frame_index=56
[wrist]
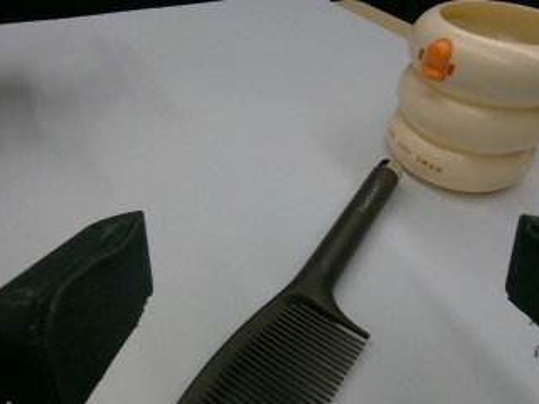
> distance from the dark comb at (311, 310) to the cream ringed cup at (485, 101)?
around 0.147 m
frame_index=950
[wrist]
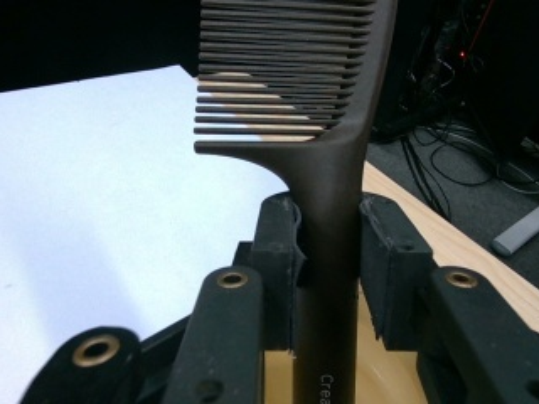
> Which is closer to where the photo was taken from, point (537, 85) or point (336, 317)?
point (336, 317)
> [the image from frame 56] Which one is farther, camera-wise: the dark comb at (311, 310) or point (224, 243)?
point (224, 243)
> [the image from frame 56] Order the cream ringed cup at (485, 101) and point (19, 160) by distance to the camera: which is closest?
the cream ringed cup at (485, 101)
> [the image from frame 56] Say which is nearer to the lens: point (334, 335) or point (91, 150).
point (334, 335)
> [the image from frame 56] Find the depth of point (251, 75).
around 0.367 m
